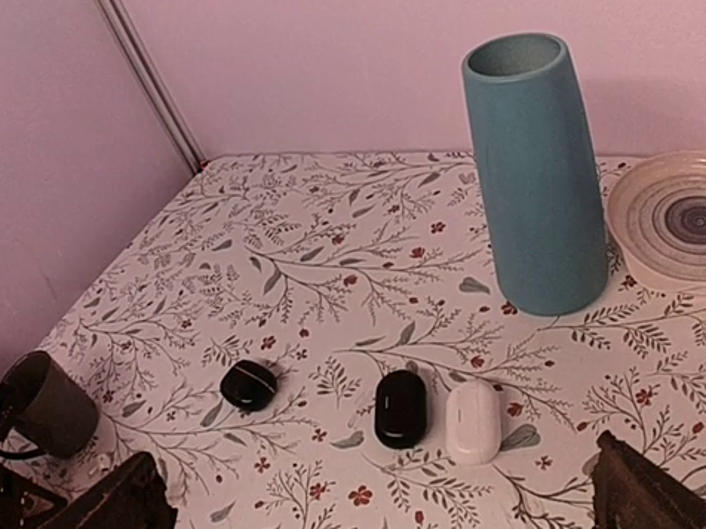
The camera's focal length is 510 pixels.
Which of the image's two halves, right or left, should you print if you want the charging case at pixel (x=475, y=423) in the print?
Right.

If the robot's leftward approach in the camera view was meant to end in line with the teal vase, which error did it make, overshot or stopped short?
Overshot.

